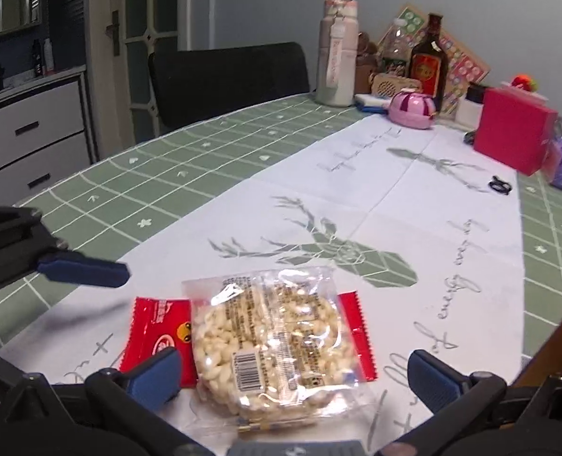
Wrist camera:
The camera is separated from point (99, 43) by 144.3 centimetres.
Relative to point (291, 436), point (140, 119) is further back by 150.2 centimetres.
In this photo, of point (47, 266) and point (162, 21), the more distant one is point (162, 21).
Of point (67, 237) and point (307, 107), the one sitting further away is point (307, 107).
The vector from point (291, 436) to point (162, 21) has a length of 160.5 centimetres.
